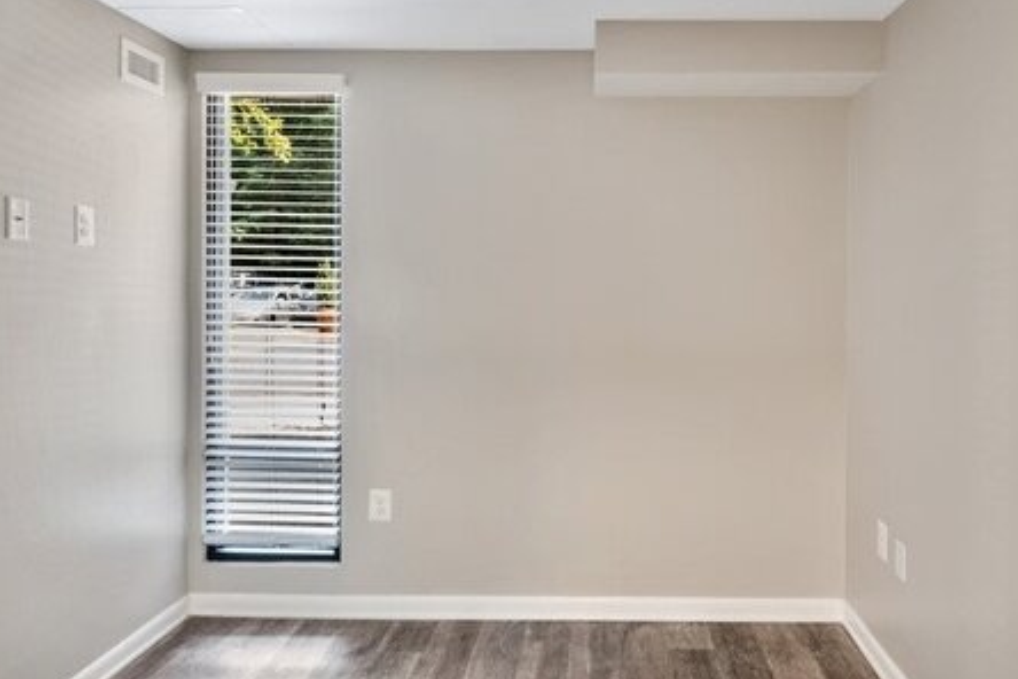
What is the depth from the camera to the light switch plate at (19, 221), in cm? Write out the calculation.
Opposite edges: (17, 196), (17, 242)
True span across the line of sight ~ 12.9 cm
Span in pixels = 242 - 196 = 46 px
Focal length ~ 970 px
Depth = focal length * true span / span in pixels = 970 * 12.9 / 46 = 272.0 cm
